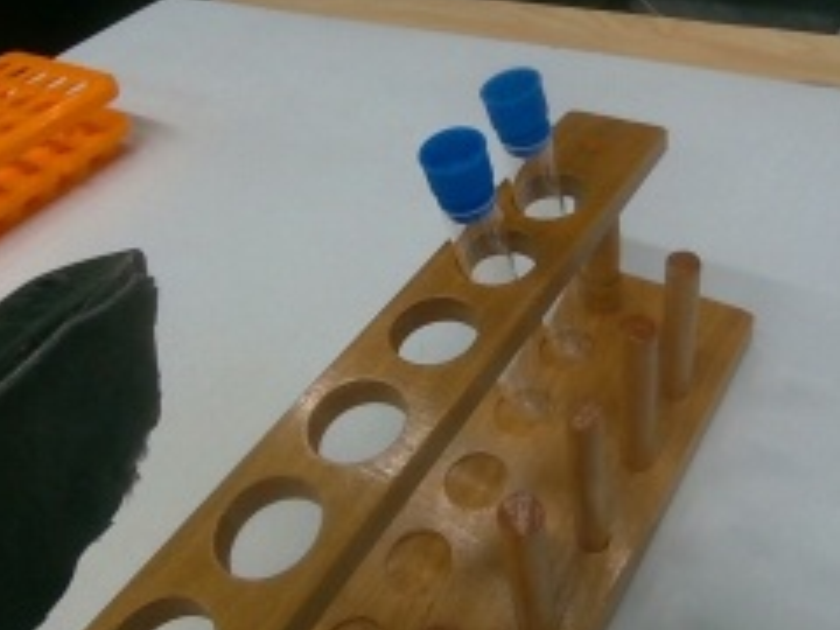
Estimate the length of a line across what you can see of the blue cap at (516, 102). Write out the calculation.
True span ≈ 2.3 cm
Edges: (504, 72), (538, 152)
Span in pixels = sqrt((538 - 504)^2 + (152 - 72)^2) = 87 px
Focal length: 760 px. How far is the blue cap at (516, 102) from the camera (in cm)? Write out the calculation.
Depth = focal length * true span / span in pixels = 760 * 2.3 / 87 = 20.1 cm
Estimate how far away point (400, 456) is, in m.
0.162
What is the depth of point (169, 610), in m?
0.147
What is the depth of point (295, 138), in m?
0.451
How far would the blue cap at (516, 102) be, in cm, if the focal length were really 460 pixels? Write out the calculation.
Depth = focal length * true span / span in pixels = 460 * 2.3 / 87 = 12.2 cm
